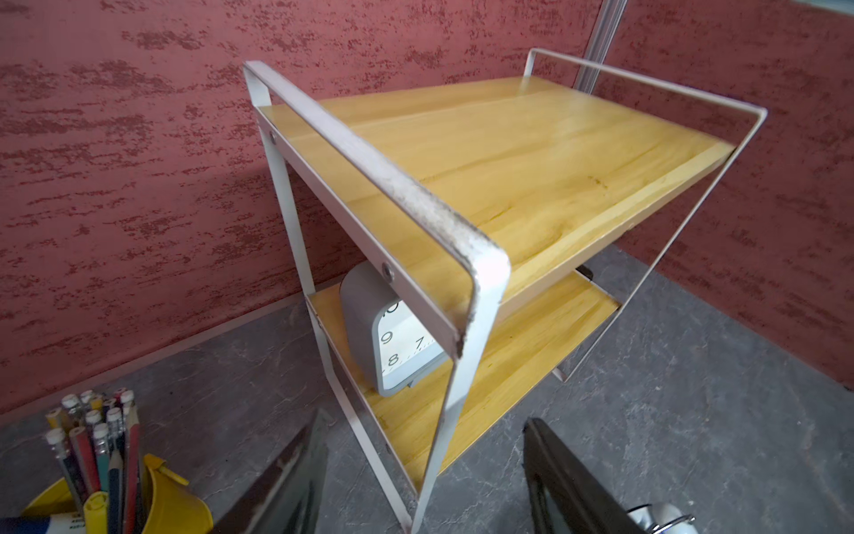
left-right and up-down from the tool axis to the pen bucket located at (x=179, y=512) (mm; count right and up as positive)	-207, -202
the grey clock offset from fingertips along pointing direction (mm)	118
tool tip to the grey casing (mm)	109
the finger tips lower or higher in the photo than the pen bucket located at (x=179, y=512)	higher
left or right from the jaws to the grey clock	left
